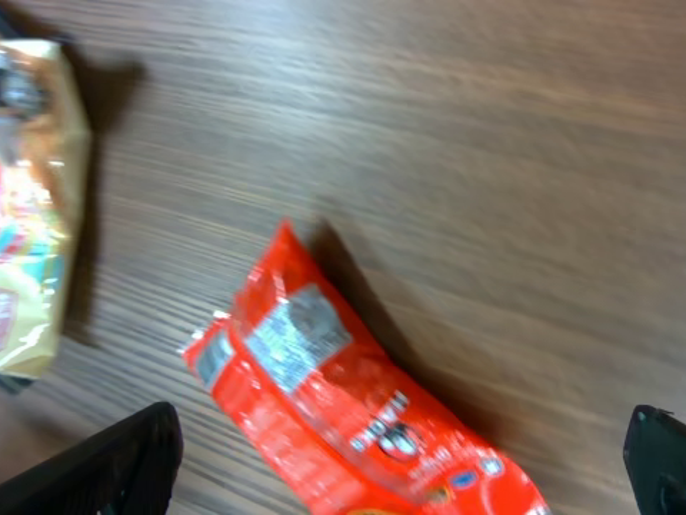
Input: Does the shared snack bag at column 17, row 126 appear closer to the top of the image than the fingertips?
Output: Yes.
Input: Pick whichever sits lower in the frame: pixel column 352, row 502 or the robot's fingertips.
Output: Pixel column 352, row 502 is lower in the frame.
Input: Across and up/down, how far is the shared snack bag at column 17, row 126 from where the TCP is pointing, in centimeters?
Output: The in-plane displacement between the gripper axis and the shared snack bag at column 17, row 126 amounts to 19.5 cm to the left and 3.5 cm up.
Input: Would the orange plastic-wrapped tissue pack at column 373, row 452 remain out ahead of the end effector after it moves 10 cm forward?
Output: no
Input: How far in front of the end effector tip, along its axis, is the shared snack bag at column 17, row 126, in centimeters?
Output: The approach-axis offset between the TCP and the shared snack bag at column 17, row 126 is 16.4 cm.
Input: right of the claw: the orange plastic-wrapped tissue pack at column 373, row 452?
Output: no
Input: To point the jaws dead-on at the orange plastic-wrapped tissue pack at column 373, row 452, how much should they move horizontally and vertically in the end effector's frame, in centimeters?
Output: Aligning the claw with the orange plastic-wrapped tissue pack at column 373, row 452 in the gripper's own frame takes 1.3 cm to the left and 8.6 cm down.
